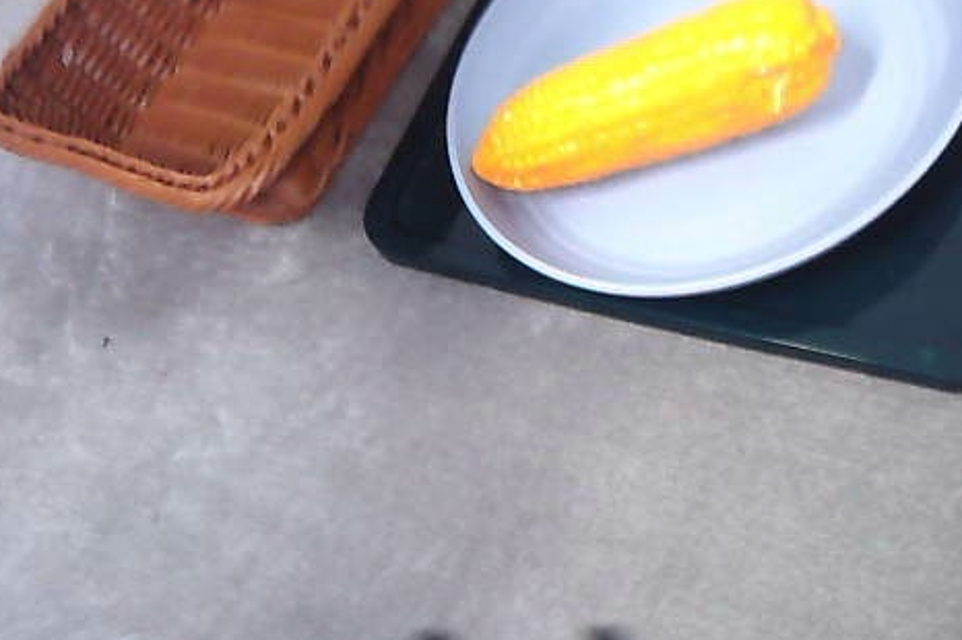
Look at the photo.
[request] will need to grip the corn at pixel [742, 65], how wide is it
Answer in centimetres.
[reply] 4.3 cm wide.
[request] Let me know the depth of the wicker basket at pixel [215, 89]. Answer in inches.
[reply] Approximately 19.4 in.
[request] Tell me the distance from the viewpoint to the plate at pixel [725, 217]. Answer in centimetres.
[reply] That's 34.0 cm.
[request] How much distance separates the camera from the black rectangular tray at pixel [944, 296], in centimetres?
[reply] The black rectangular tray at pixel [944, 296] sits about 30.4 cm away.
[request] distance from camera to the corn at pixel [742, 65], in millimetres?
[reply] Somewhere near 311 mm.
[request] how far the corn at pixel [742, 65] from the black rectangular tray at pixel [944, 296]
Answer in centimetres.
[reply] They're about 10.1 cm apart.
